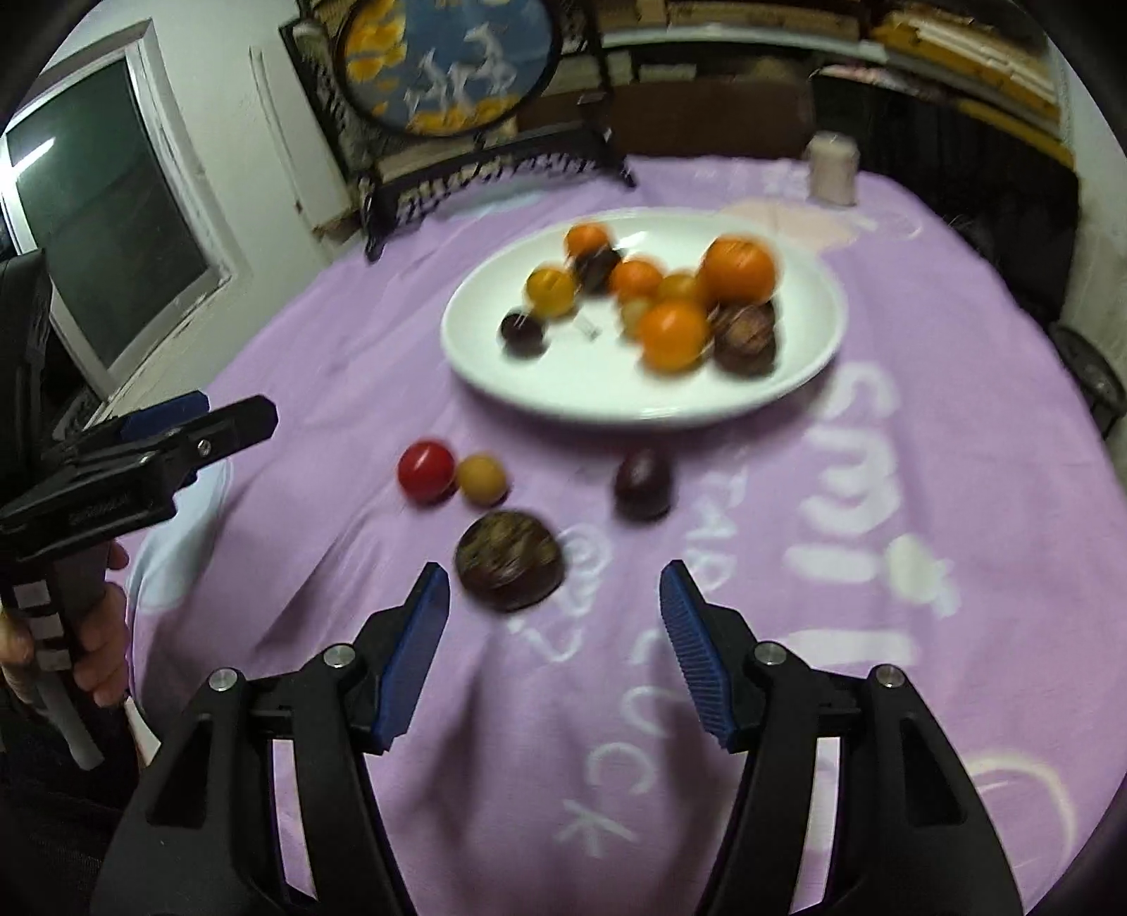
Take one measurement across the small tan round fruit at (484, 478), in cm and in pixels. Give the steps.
True size ≈ 2.2 cm
Edge pixels: (461, 490), (504, 469)
Apparent size = √((504 - 461)² + (490 - 469)²) = 48 px
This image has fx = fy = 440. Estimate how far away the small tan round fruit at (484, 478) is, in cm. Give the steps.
Distance from the camera = focal length · true size / apparent size = 440 · 2.2 / 48 = 20.2 cm
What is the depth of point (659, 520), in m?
0.18
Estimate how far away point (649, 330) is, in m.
0.22
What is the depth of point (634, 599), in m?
0.16
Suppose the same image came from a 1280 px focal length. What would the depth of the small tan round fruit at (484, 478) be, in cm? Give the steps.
Distance from the camera = focal length · true size / apparent size = 1280 · 2.2 / 48 = 58.7 cm
